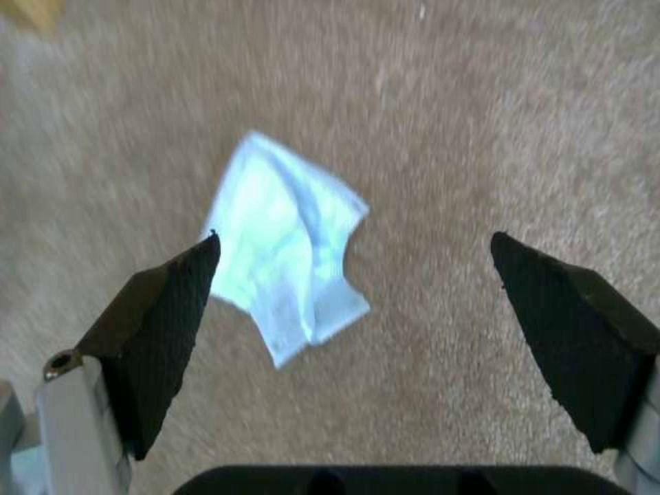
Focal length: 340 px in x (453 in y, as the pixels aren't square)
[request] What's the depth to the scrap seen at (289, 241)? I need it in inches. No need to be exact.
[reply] Around 8 in
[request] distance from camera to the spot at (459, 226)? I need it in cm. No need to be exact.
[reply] Around 22 cm
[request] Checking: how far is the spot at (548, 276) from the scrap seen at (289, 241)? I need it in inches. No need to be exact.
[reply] Around 6 in
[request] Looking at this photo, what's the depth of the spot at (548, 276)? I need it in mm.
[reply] Around 95 mm
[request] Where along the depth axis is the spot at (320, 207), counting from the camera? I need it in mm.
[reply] Around 211 mm
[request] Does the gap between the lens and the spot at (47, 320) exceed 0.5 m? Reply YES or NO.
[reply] NO
